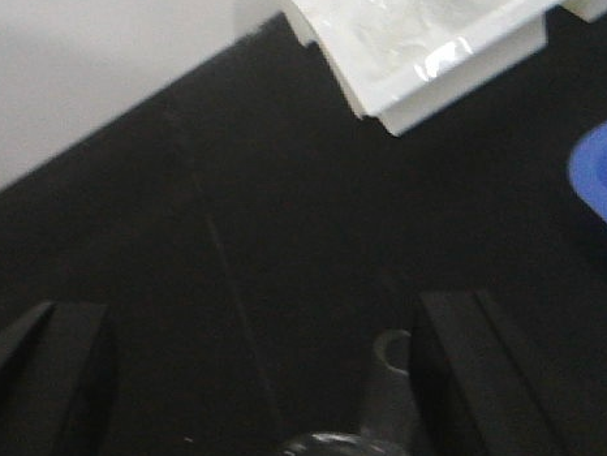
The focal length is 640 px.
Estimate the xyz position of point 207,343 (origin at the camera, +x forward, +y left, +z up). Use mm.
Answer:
(471, 69, -83)

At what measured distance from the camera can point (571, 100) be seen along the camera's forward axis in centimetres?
45.4

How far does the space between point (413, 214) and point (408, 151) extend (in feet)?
0.20

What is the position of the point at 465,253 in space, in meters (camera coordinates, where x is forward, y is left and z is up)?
(0.422, -0.103, -0.016)

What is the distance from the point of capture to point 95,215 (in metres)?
0.63

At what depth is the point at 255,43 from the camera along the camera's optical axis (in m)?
0.68

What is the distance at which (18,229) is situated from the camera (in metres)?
0.67

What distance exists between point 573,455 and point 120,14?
0.62 metres

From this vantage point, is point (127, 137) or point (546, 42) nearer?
point (546, 42)

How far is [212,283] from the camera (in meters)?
0.50

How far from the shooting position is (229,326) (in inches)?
18.53

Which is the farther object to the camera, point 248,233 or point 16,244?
point 16,244

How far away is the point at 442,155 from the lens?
1.565ft

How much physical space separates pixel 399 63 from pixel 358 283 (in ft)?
0.67

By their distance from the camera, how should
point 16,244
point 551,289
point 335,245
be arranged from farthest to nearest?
1. point 16,244
2. point 335,245
3. point 551,289

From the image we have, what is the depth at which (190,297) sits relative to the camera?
0.51 meters

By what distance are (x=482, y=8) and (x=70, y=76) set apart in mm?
404
